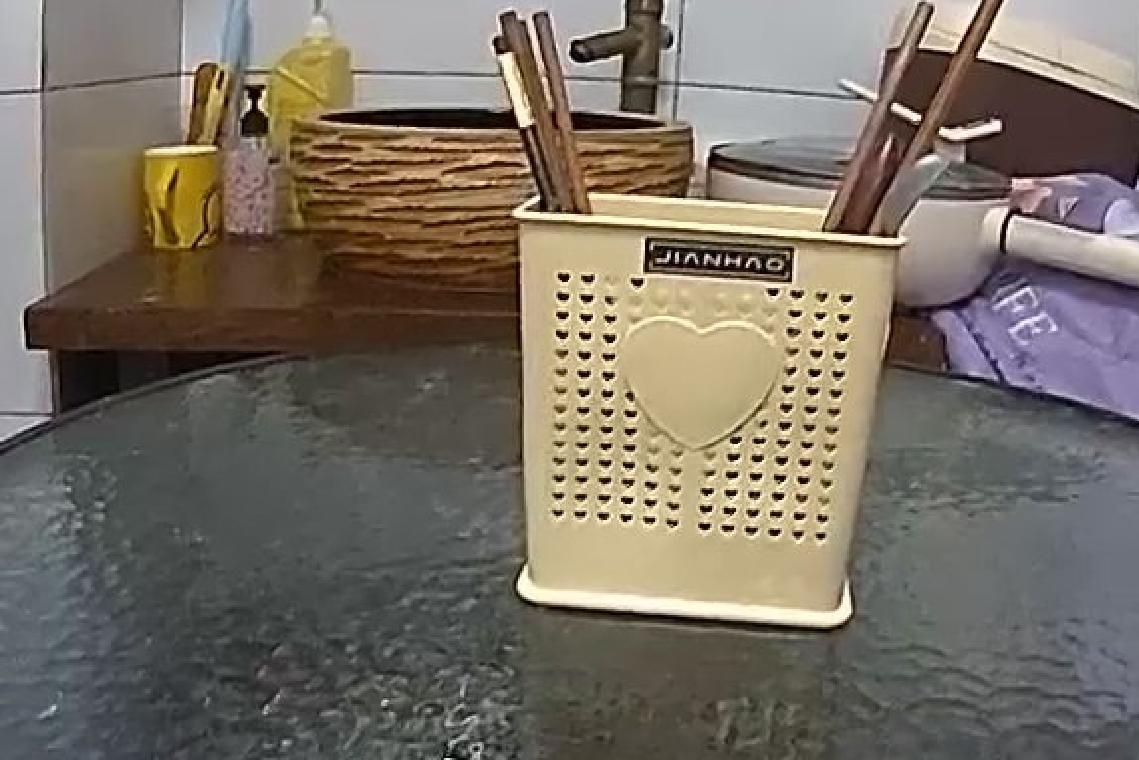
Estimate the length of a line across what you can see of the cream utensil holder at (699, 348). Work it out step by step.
Real size ≈ 13.2 cm
Edges: (522, 395), (872, 423)
Size in the image = √((872 − 522)² + (423 − 395)²) = 351 px
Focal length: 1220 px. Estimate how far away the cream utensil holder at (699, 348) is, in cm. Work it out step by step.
Depth = focal length × real size ÷ size in the image = 1220 × 13.2 ÷ 351 = 45.9 cm
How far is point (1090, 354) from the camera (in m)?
0.998
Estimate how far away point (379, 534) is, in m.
0.546
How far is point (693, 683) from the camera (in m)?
0.437
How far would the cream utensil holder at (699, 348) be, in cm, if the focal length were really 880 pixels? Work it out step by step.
Depth = focal length × real size ÷ size in the image = 880 × 13.2 ÷ 351 = 33.1 cm
